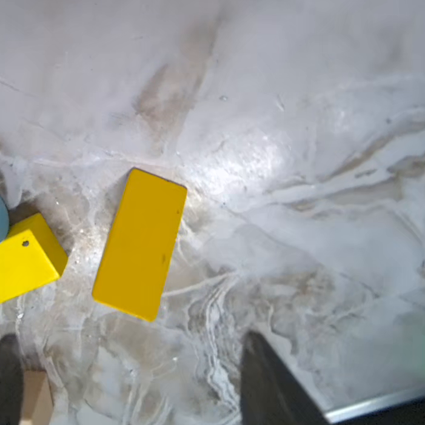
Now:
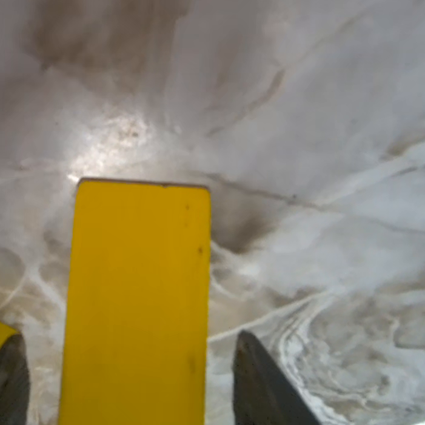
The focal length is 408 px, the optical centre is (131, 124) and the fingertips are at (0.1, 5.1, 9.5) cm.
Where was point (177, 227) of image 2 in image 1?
[169, 203]
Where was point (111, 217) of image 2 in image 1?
[143, 186]
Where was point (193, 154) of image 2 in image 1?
[183, 168]
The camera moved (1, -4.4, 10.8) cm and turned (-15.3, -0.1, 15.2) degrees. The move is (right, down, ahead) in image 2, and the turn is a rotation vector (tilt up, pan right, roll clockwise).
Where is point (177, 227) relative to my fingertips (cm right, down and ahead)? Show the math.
Match in image 1: (169, 203)
Lens distortion: small
Corrected for the turn = (169, 203) rotated by (15.3, 0.1, -15.2) degrees = (174, 82)
Disparity in y = 82 - 227 = -145 px
Pixels from centre = 82 - 124 = -42 px
Depth = (focal length * move down - pixels from centre * move ahead) / disparity = (408 * (-4.4) - (-42) * 10.8) / (-145) = (-1795.2 - (-453.6)) / (-145) = -1341.6 / (-145) = 9.3 cm
Right of the camera: about 1.1 cm
Down from the camera: about 2.2 cm
Offset = (right, down, depth) - fingertips = (1.1, 2.2, 9.3) - (0.1, 5.1, 9.5) = (1.0, -2.9, -0.2) cm
Between the fingers? no
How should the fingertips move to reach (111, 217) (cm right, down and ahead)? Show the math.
Match in image 1: (143, 186)
Lens distortion: small
Corrected for the turn = (143, 186) rotated by (15.3, 0.1, -15.2) degrees = (145, 72)
Disparity in y = 72 - 217 = -145 px
Pixels from centre = 72 - 124 = -52 px
Depth = (focal length * move down - pixels from centre * move ahead) / disparity = (408 * (-4.4) - (-52) * 10.8) / (-145) = (-1795.2 - (-561.6)) / (-145) = -1233.6 / (-145) = 8.5 cm
Right of the camera = (x - centre x) * depth / focal length = (111 - 131) * 8.5 / 408 = -0.4 cm
Down from the camera = (y - centre y) * depth / focal length = (217 - 124) * 8.5 / 408 = 1.9 cm
Offset = (right, down, depth) - fingertips = (-0.4, 1.9, 8.5) - (0.1, 5.1, 9.5) = (-0.5, -3.2, -1.0) cm
Between the fingers? no
